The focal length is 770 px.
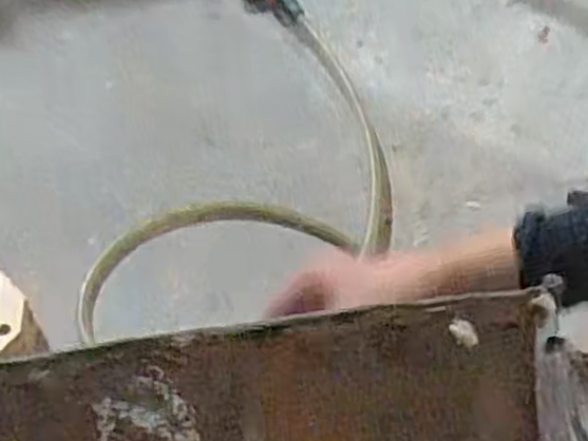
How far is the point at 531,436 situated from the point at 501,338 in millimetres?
56

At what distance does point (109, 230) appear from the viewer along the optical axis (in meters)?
0.666

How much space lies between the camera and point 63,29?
904 millimetres

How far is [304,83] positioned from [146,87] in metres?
0.166

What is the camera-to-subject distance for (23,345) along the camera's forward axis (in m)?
0.561

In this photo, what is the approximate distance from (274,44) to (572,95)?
31.3 centimetres

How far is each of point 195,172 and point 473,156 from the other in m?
0.264

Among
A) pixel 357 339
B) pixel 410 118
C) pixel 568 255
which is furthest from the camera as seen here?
pixel 410 118

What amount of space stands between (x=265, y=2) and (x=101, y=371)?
0.620 metres

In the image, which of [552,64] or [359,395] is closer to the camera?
[359,395]

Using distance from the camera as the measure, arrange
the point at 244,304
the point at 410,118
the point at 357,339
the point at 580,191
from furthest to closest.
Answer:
the point at 410,118 → the point at 580,191 → the point at 244,304 → the point at 357,339

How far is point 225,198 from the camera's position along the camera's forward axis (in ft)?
2.277

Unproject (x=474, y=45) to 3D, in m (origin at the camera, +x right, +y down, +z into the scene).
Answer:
(0.194, -0.187, 0.840)

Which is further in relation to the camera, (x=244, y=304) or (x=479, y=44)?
(x=479, y=44)

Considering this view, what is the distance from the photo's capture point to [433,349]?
0.347 m

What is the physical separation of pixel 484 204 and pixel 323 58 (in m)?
0.229

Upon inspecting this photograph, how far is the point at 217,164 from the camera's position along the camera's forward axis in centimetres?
71.7

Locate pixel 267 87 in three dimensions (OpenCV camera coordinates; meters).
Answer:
(-0.028, -0.141, 0.826)

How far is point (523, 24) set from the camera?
876 millimetres

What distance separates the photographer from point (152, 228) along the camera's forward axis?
26.73 inches

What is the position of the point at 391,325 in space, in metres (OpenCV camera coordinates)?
(0.043, 0.047, 0.339)

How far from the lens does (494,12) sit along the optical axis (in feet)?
2.885

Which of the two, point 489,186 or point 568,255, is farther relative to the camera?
point 489,186
